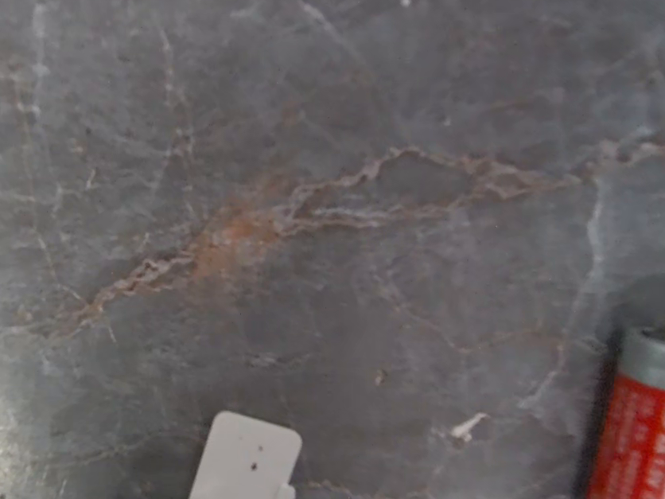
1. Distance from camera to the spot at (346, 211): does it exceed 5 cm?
Yes
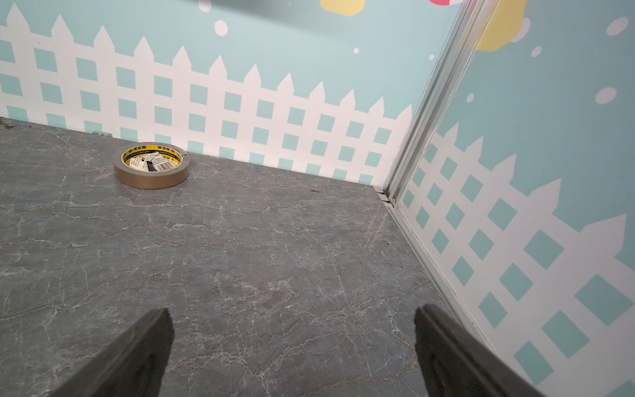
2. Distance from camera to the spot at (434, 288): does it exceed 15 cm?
Yes
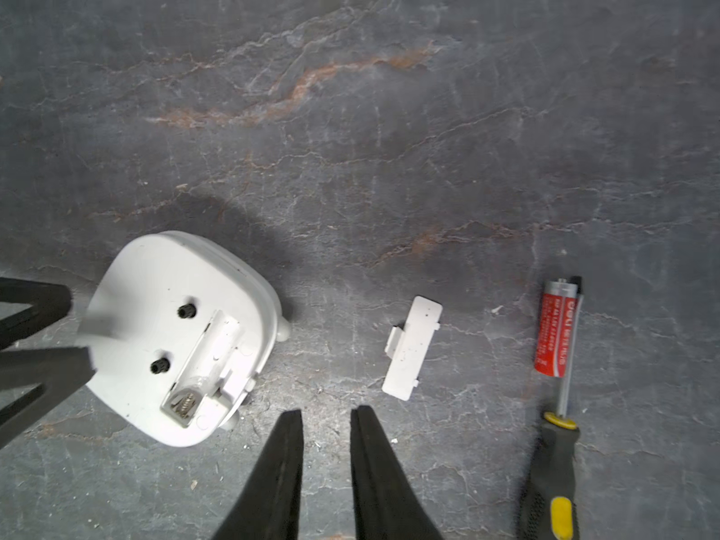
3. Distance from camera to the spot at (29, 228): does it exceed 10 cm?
Yes
